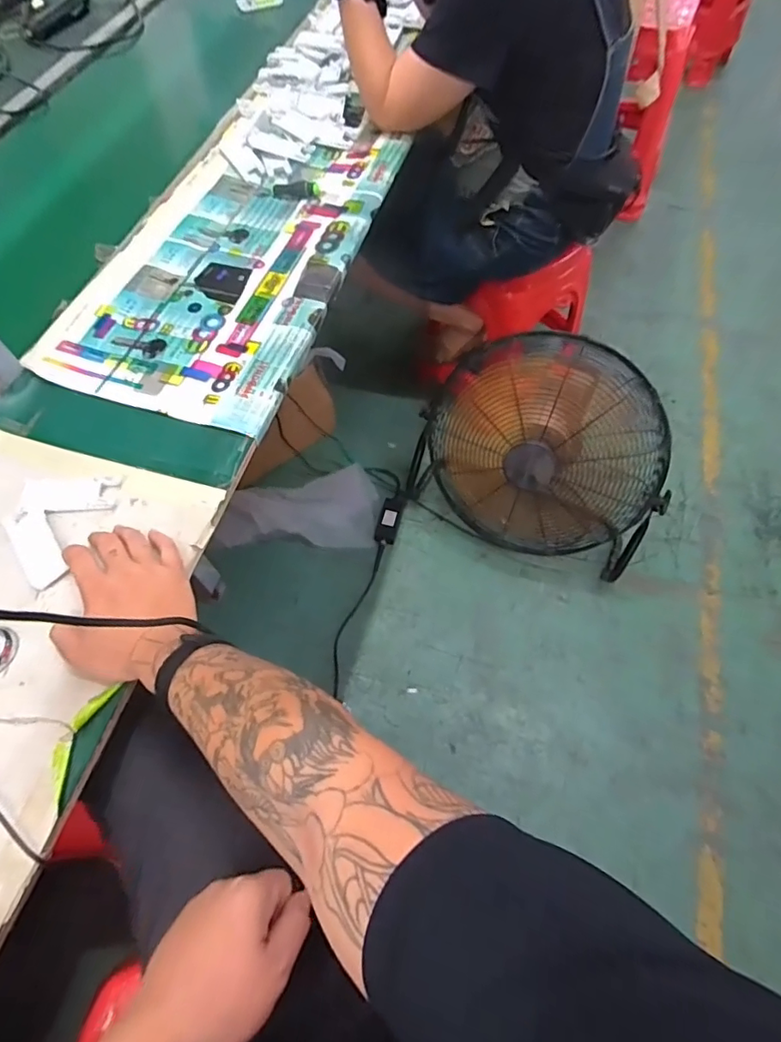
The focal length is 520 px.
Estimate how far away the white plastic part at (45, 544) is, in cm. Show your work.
Endpoints: (118, 477), (33, 590)
Physical size ≈ 15.0 cm
Size in pixels = sqrt((118 - 33)^2 + (590 - 477)^2) = 141 px
Distance from the camera = focal length * physical size / size in pixels = 520 * 15.0 / 141 = 55.3 cm
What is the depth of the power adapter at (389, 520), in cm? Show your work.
Endpoints: (395, 496), (382, 545)
Physical size ≈ 13.9 cm
Size in pixels = sqrt((395 - 382)^2 + (545 - 496)^2) = 51 px
Distance from the camera = focal length * physical size / size in pixels = 520 * 13.9 / 51 = 141.7 cm
